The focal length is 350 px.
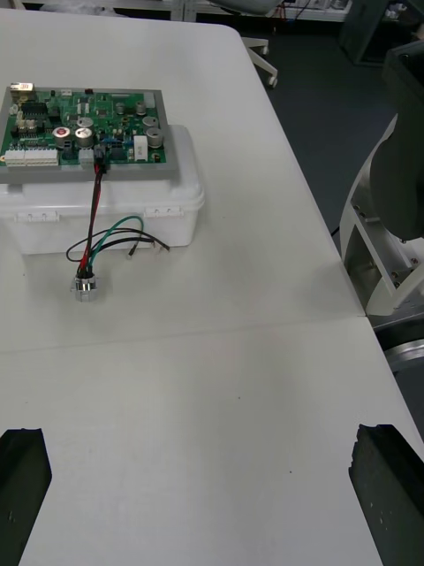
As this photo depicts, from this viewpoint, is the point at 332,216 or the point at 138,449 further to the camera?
the point at 332,216

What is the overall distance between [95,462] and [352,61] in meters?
3.22

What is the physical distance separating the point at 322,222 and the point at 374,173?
21.2 cm

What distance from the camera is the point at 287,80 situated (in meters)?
2.35

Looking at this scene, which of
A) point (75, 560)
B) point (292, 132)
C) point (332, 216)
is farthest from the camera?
point (292, 132)

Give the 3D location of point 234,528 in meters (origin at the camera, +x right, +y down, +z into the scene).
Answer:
(0.025, 0.245, 0.341)

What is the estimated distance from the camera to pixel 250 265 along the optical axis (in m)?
0.52

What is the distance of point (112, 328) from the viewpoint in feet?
1.44

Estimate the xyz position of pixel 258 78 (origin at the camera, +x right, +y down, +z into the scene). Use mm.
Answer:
(122, -504, 851)

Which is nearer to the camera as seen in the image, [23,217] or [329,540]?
[329,540]

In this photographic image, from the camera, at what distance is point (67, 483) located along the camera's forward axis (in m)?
0.34

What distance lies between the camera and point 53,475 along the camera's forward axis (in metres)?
0.35

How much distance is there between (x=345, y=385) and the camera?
43.9 centimetres

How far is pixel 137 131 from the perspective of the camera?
410 millimetres

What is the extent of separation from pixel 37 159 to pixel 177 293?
9.12 inches

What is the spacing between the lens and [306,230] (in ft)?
1.91

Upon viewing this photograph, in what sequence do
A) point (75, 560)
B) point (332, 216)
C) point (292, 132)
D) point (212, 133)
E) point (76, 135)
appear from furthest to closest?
1. point (292, 132)
2. point (332, 216)
3. point (212, 133)
4. point (76, 135)
5. point (75, 560)

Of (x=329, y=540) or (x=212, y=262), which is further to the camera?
(x=212, y=262)

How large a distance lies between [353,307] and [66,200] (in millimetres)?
412

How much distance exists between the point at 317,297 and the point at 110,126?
1.175 ft

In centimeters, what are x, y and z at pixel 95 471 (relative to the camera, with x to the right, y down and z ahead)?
(-11.6, 19.5, 35.2)

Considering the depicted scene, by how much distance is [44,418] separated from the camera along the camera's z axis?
37.3cm

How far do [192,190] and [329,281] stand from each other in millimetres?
254
